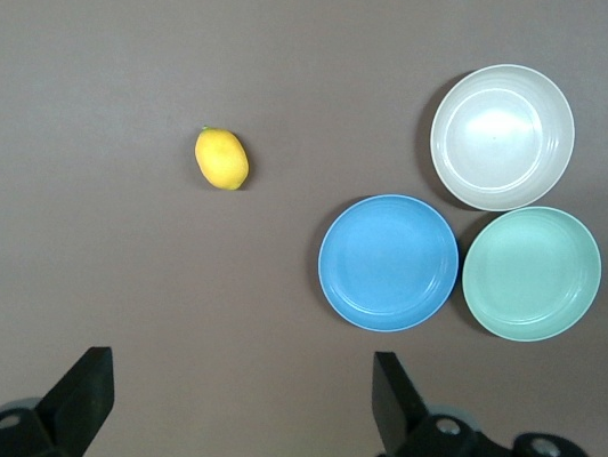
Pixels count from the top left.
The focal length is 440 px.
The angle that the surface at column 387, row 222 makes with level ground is 3 deg.
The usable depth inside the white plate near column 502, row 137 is 1.5cm.
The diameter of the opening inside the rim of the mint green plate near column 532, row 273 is 18.3cm.
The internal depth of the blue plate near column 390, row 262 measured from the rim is 1.5cm.
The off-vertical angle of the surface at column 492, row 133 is 89 deg.
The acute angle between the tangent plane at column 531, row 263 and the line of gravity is 89 deg.
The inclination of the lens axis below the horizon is 79 deg.
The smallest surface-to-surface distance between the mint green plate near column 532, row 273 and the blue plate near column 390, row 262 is 0.9cm.
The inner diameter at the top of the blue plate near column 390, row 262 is 18.7cm.
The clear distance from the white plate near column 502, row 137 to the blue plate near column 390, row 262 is 3.6cm.
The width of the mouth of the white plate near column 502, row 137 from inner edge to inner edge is 18.4cm.
